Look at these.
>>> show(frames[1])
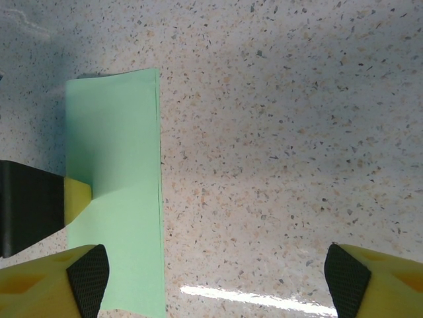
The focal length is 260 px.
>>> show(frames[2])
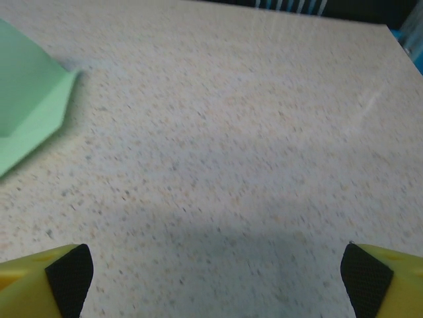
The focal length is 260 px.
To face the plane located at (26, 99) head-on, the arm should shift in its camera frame up.
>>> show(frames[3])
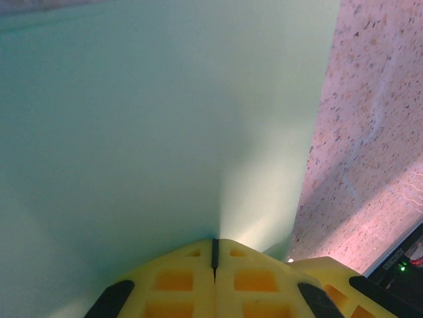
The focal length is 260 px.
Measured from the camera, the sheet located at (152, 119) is 0.058 m away.
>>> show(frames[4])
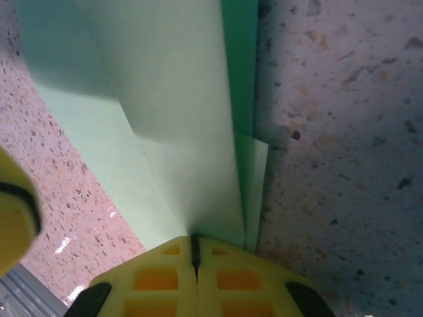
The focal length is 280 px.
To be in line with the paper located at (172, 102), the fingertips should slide 0.007 m left.
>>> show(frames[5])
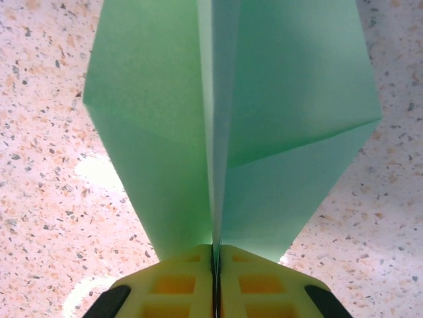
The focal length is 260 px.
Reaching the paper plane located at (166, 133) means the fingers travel 0.016 m left, 0.044 m up and 0.009 m forward.
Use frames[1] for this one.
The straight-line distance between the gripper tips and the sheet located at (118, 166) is 0.153 m.
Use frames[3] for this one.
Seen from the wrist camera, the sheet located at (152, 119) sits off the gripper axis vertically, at 0.054 m up.
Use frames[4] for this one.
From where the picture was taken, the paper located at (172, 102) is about 0.076 m away.
